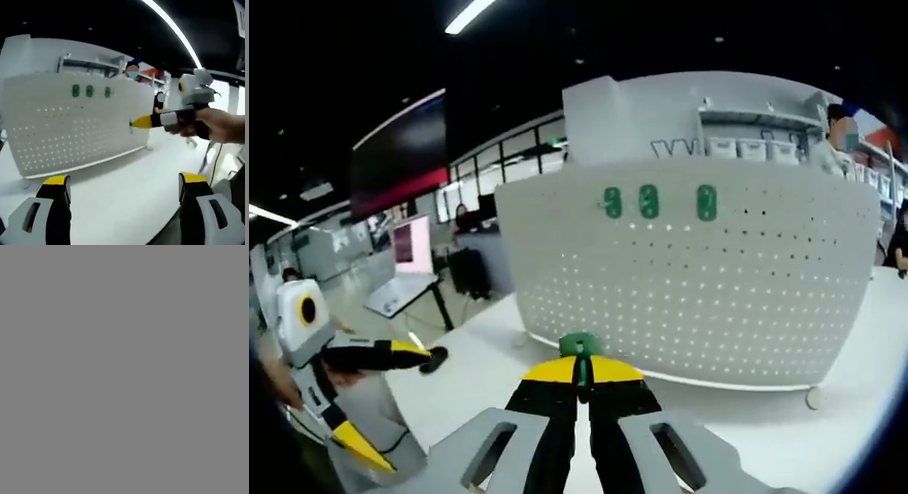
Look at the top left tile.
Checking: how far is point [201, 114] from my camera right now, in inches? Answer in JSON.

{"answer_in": 6.3}

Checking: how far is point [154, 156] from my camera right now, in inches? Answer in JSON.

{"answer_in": 22.1}

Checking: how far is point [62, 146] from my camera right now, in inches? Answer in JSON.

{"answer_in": 13.7}

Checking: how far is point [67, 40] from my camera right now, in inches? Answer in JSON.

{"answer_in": 76.4}

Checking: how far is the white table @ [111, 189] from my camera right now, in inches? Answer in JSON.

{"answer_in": 12.8}

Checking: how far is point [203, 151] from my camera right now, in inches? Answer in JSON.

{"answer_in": 24.6}

